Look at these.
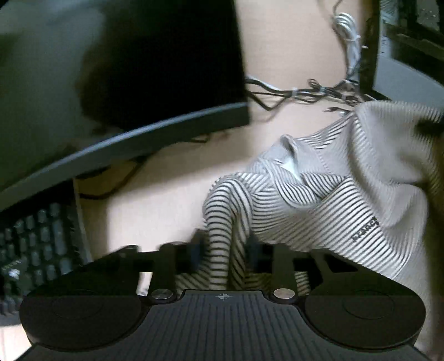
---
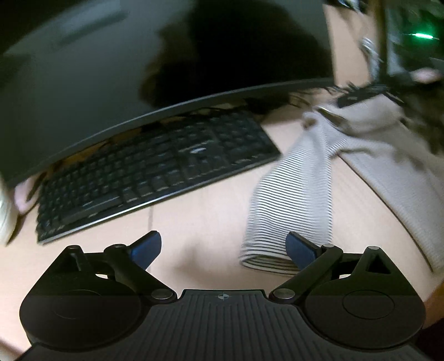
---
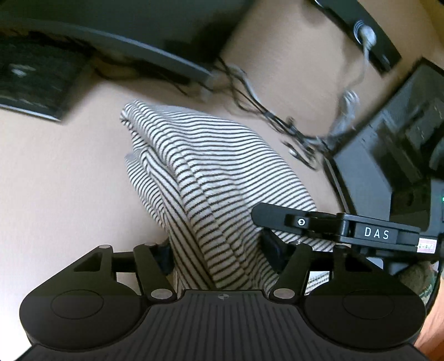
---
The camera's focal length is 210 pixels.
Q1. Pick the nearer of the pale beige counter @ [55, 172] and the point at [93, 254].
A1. the point at [93, 254]

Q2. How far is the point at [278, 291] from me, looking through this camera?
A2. roughly 6.3 cm

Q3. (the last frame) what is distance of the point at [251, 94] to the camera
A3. roughly 41.8 cm

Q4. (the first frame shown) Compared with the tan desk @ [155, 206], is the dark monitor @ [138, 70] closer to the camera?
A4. yes

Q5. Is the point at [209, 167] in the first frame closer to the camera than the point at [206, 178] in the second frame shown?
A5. yes

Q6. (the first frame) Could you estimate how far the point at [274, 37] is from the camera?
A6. roughly 29.4 cm

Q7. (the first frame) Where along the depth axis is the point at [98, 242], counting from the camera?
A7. roughly 20.3 cm

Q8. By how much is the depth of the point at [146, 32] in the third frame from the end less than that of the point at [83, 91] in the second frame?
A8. 16.5 cm

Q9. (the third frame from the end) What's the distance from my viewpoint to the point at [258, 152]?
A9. roughly 27.4 cm

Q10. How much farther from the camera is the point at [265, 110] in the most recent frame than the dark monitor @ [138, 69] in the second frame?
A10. 16.8 cm

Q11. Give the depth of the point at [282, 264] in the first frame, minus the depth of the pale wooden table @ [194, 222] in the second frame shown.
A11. -19.7 cm

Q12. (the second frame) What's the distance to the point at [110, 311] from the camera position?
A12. roughly 4.8 cm

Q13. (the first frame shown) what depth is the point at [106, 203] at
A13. roughly 24.3 cm

